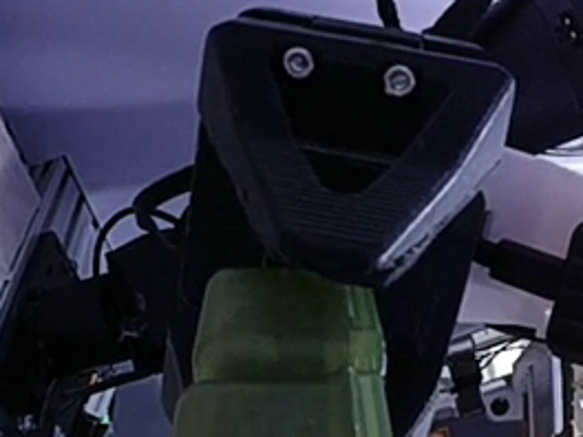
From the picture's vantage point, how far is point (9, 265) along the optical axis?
53.4 cm

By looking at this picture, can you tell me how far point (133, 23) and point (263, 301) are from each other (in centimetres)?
57.9

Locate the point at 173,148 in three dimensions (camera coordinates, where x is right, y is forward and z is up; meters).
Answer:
(-0.108, 0.708, 0.063)

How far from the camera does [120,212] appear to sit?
72.2 cm

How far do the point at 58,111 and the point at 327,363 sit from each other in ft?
2.07

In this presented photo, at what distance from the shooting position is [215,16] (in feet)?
2.13

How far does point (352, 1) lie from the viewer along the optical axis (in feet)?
2.14

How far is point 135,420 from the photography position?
66.9 cm

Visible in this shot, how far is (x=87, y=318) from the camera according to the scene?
1.670 feet

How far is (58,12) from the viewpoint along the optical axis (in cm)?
63.2

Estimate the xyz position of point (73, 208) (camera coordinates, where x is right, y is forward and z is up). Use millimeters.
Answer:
(-195, 685, 7)

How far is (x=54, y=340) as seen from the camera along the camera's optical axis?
0.51 meters

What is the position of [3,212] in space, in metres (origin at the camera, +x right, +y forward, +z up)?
(-0.210, 0.546, 0.001)

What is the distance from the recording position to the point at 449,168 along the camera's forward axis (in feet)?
0.41
